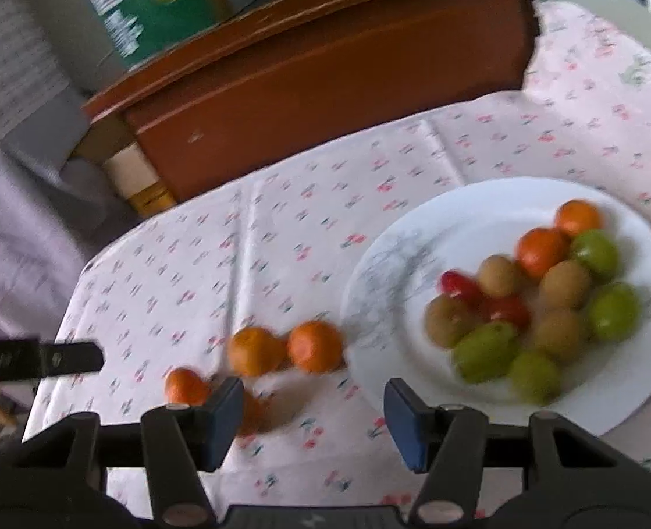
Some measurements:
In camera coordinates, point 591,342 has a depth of 19 centimetres.
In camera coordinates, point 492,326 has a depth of 20 centimetres.
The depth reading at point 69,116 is 62 centimetres.
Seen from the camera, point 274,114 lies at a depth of 43 centimetres.
